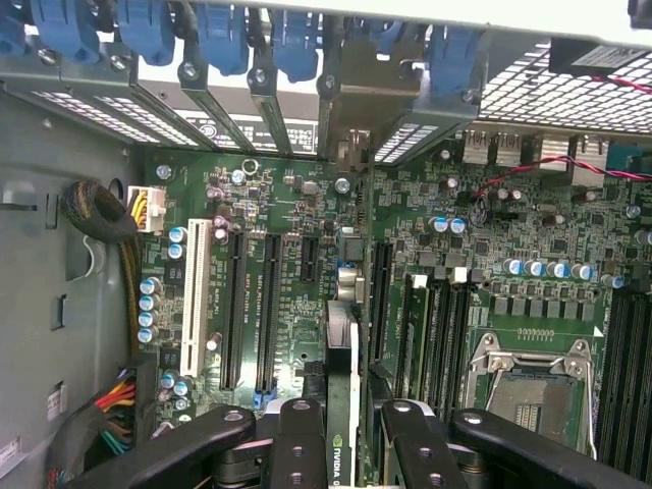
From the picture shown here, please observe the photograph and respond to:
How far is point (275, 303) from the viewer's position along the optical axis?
0.753 ft

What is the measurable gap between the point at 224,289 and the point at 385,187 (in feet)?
0.354

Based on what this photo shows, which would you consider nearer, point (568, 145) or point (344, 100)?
point (344, 100)

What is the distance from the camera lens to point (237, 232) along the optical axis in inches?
8.83

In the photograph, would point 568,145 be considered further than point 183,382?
No

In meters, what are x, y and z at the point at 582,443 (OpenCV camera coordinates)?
(0.155, 0.117, 0.239)

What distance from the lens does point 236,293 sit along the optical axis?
22.8 centimetres

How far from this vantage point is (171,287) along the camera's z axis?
0.226 meters

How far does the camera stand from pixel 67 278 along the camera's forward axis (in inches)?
6.80

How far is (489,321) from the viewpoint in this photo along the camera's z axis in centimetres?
23.3

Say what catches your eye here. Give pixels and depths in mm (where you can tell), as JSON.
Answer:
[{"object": "gpu", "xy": [342, 337]}, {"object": "empty processor socket", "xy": [530, 377], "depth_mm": 235}, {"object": "motherboard", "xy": [488, 246], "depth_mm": 231}]

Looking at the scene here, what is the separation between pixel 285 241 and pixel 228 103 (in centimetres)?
10.5

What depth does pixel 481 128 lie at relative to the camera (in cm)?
20.4

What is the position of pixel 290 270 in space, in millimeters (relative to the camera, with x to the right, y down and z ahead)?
(-19, 12, 229)

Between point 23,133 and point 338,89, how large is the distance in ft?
0.371

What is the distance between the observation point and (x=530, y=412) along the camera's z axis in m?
0.237

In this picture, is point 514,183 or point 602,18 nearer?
point 602,18

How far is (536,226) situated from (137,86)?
0.703 ft
